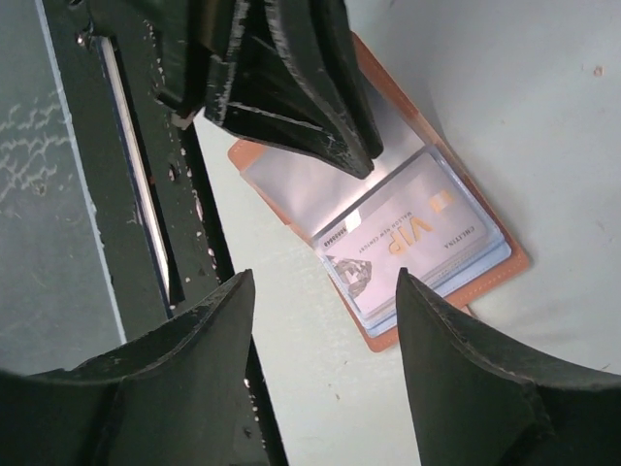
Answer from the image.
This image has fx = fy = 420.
The distance from the fingertips to the card holder seen at (x=411, y=138) is 0.117 meters.
